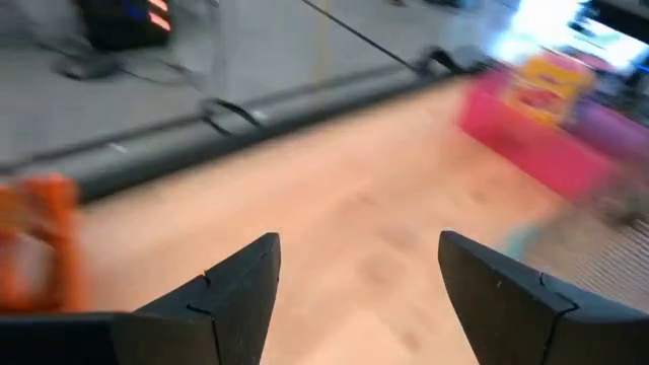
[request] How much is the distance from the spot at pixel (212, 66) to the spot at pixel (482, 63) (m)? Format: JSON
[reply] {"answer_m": 1.832}
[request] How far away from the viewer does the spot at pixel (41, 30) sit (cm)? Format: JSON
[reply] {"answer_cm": 194.1}
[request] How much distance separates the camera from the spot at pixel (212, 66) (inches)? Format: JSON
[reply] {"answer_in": 81.5}
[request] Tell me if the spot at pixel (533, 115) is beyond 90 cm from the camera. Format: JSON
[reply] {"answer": false}
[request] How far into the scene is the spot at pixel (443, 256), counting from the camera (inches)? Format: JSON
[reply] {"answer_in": 4.0}
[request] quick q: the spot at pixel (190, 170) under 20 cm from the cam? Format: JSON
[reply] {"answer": false}
